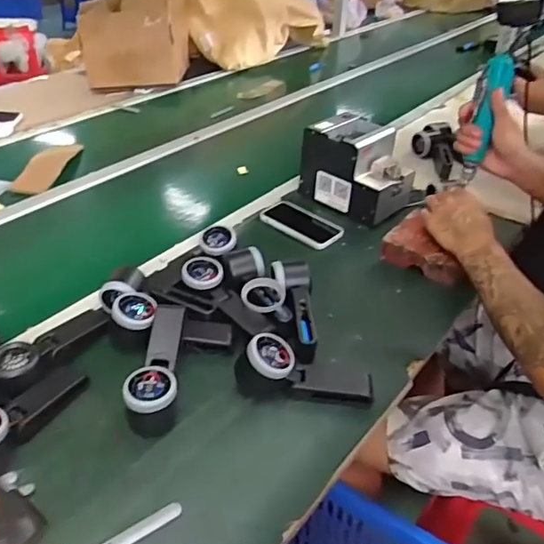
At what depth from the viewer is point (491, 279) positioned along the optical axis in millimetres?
729

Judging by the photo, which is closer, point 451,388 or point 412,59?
point 451,388

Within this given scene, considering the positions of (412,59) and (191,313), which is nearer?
(191,313)

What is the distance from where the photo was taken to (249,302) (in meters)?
0.731

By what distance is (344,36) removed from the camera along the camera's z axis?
7.766 feet

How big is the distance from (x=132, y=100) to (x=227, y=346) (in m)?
1.167

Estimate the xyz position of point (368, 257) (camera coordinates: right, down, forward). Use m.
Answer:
(0.182, -0.029, 1.014)

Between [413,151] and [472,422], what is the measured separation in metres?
0.681

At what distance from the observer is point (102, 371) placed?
0.673 meters

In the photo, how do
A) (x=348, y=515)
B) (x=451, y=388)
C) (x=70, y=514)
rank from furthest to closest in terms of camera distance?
(x=451, y=388)
(x=348, y=515)
(x=70, y=514)

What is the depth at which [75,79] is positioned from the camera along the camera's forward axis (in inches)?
67.65

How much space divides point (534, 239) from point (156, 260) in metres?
0.641

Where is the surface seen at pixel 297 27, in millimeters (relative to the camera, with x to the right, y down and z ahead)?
(93, -911, 1923)

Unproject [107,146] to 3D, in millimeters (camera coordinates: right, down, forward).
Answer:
(-493, -376, 1536)

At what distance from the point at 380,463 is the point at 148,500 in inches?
18.06

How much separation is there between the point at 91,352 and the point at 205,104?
1.378m

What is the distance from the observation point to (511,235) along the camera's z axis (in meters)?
0.978

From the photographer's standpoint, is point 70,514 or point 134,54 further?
point 134,54

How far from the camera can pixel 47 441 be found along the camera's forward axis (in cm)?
58.6

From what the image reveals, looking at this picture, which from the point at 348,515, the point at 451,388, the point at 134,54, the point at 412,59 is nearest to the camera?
the point at 348,515

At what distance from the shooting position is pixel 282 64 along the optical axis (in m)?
1.964

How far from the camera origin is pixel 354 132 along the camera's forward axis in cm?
103.4

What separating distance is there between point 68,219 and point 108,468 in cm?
62.7
